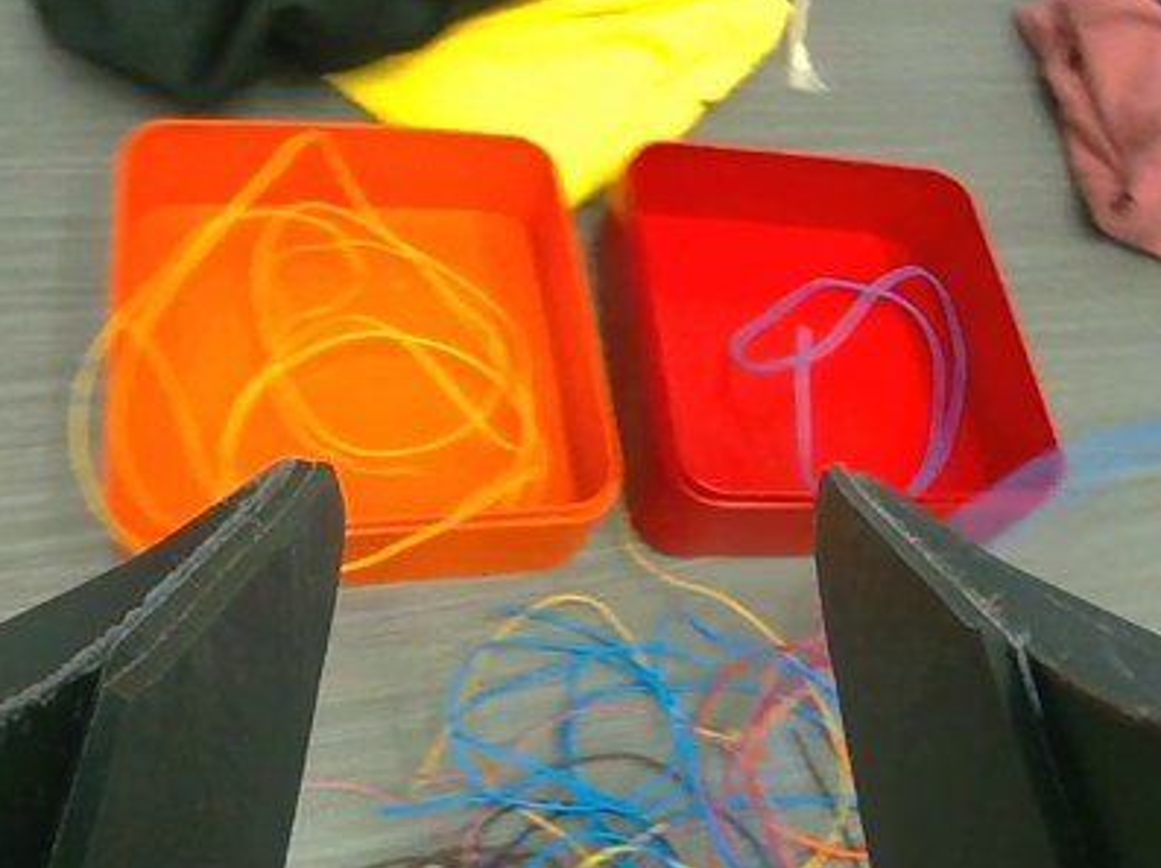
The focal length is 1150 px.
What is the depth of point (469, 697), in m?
0.433
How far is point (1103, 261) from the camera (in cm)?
65.9
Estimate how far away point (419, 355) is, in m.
0.498
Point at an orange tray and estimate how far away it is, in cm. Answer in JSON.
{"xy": [270, 299], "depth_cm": 49.4}
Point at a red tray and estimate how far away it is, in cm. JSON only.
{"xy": [712, 232], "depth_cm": 58.5}
